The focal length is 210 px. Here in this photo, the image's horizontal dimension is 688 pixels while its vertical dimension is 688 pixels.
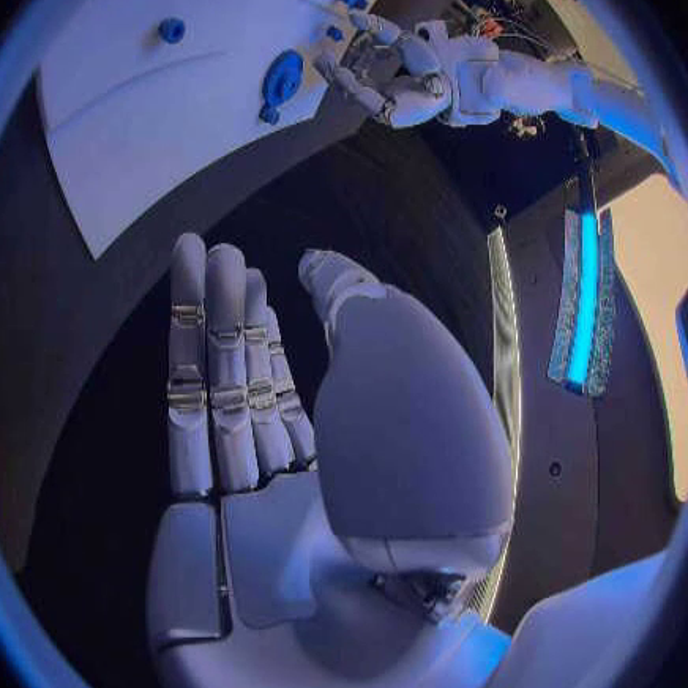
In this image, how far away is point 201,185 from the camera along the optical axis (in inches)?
7.11

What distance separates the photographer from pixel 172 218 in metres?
0.164

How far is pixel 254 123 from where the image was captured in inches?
7.65

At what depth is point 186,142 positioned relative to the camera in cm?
12.8

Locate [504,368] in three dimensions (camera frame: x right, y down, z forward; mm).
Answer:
(1631, 196, 1813)

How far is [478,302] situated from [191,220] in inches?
88.88

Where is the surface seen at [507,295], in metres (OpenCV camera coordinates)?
(1.915, -0.445, 2.051)

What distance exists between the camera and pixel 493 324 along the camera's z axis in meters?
2.073

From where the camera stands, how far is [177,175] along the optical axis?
14.4 centimetres

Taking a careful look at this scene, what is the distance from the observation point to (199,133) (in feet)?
0.440

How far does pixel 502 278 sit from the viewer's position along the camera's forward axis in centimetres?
217.5

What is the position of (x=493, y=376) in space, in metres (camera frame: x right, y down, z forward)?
(1.516, 0.259, 1.853)

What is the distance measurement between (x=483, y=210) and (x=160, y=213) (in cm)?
341.1

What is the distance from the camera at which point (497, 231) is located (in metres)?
2.432
